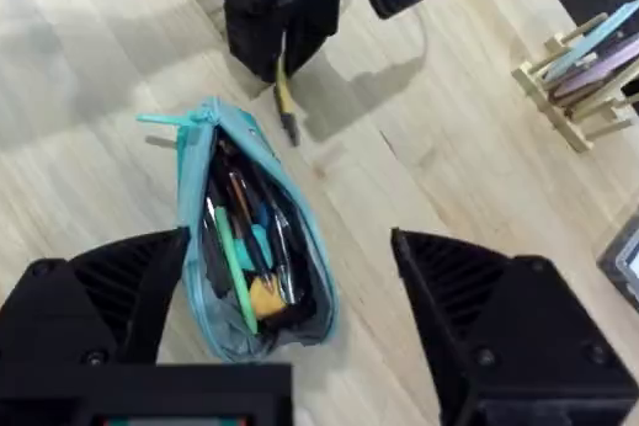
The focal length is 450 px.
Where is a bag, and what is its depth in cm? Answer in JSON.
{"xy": [208, 142], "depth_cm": 34.8}
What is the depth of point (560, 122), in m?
0.525
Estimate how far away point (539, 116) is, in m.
0.533
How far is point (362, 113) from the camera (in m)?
0.481
